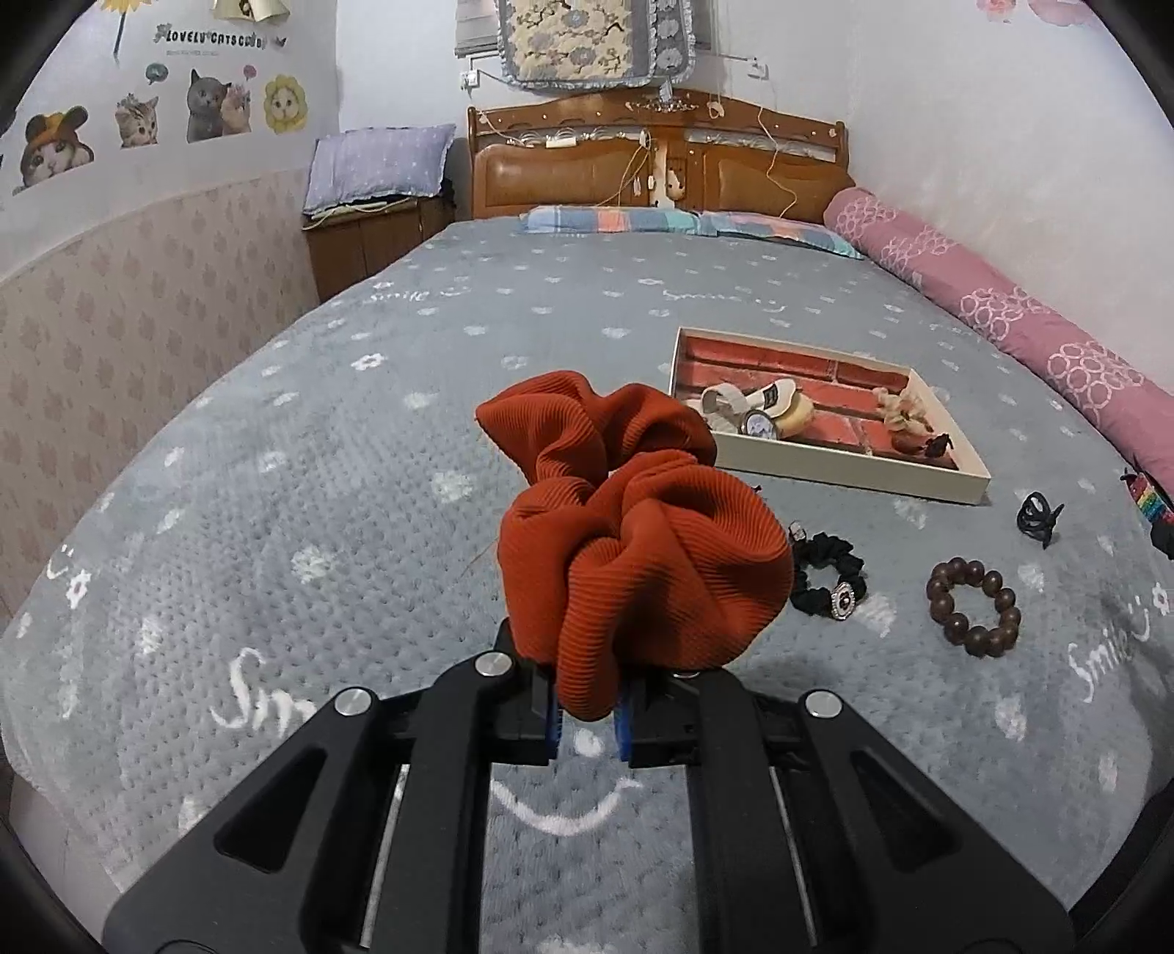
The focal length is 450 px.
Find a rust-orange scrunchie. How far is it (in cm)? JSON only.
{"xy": [662, 561], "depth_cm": 7.6}
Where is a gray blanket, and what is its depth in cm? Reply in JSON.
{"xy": [299, 541], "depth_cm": 28.3}
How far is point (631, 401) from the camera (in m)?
0.12
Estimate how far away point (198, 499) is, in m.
0.31
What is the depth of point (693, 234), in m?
1.40
